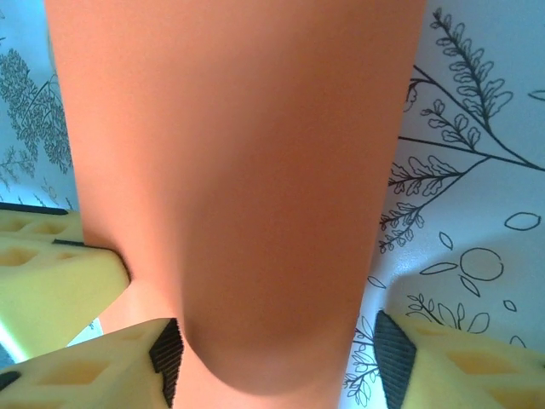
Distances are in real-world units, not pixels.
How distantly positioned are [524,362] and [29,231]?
149mm

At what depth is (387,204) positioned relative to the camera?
8.9 cm

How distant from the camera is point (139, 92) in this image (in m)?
0.085

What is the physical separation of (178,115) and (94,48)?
0.096 ft

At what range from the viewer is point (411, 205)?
0.085 m

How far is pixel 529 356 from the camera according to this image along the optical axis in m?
0.065

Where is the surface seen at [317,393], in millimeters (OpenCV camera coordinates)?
(14, 62, 108)

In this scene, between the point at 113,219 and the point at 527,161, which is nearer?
the point at 527,161

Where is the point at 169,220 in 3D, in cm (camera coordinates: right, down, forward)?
(-3.1, 0.5, 9.7)

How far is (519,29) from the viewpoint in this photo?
0.208 ft

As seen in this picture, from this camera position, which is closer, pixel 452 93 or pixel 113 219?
pixel 452 93

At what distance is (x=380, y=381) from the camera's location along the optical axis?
4.24 inches

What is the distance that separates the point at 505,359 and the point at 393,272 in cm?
3.3

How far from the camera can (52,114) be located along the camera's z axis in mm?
170

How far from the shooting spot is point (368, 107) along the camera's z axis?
74mm

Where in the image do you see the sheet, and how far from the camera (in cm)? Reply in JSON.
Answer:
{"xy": [255, 170], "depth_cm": 8.3}

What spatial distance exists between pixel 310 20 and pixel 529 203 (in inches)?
2.38
